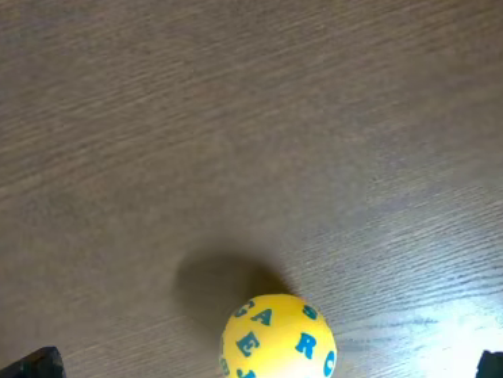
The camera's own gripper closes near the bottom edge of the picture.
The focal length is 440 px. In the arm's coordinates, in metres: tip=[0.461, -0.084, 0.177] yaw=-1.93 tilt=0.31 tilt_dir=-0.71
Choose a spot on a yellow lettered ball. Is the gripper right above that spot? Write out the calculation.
Yellow lettered ball: at (277, 348)
Going straight down, the gripper lands at: (245, 227)
Error right in the image ≈ 0.014 m
Error up in the image ≈ -0.054 m
Image right, in the arm's axes = (cos(yaw), sin(yaw)) = (cos(-1.93), sin(-1.93)) = (-0.352, -0.936)
Image up, in the arm's axes = (-sin(yaw), cos(yaw)) = (0.936, -0.352)
Move = error right × image right + error up × image up = 0.014 × (-0.352, -0.936) + (-0.054) × (0.936, -0.352) = (-0.055, 0.006) m
Goal = tip + move = (0.461, -0.084) + (-0.055, 0.006) = (0.406, -0.078) m
Distance to move = √((-0.055)² + 0.006²) = 0.055 m
Lined up (within 0.02 m)? 0.055 ≥ 0.02, so no
